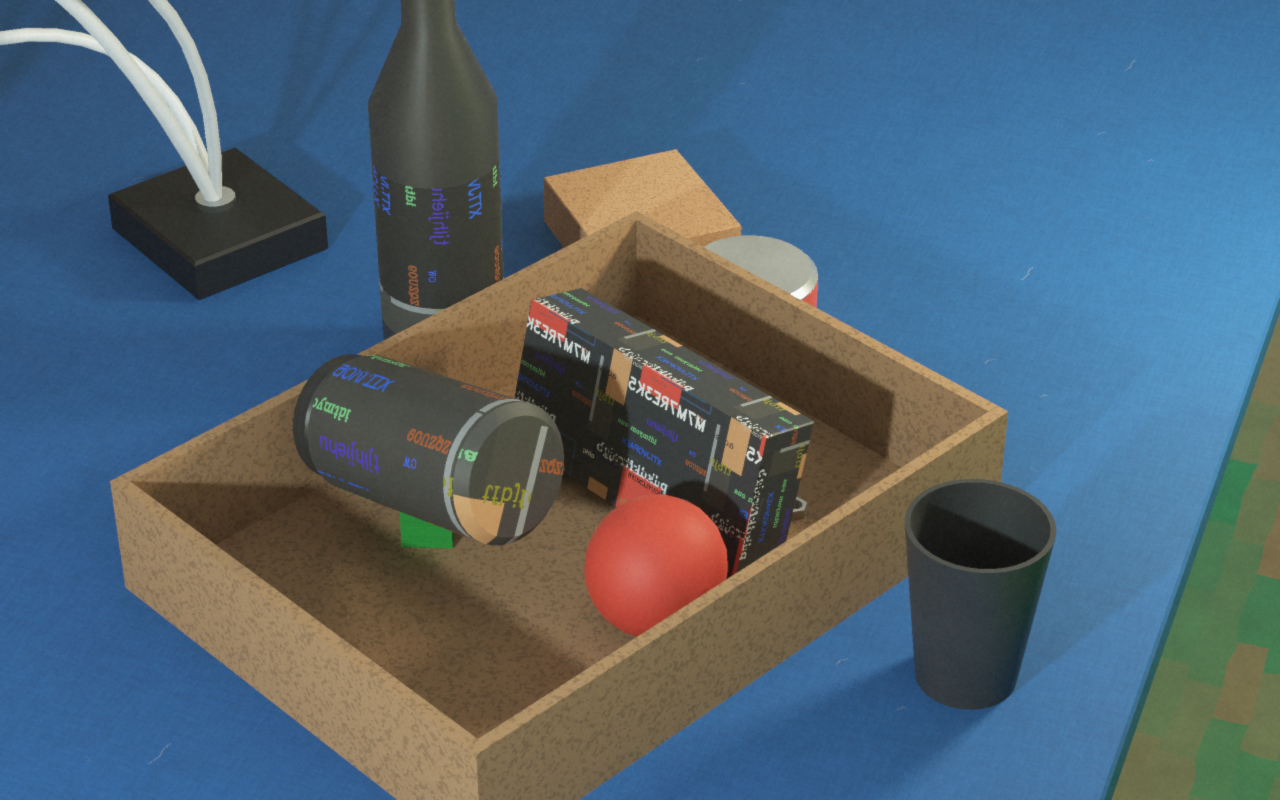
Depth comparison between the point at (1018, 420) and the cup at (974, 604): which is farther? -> It's the point at (1018, 420).
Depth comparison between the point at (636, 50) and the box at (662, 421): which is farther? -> It's the point at (636, 50).
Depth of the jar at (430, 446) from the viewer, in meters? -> Around 1.4 m.
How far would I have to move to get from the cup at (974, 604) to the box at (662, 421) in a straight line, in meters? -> Looks like 0.2 m.
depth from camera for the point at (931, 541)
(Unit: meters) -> Approximately 1.4 m.
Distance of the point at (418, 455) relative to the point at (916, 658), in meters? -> Straight line: 0.3 m.
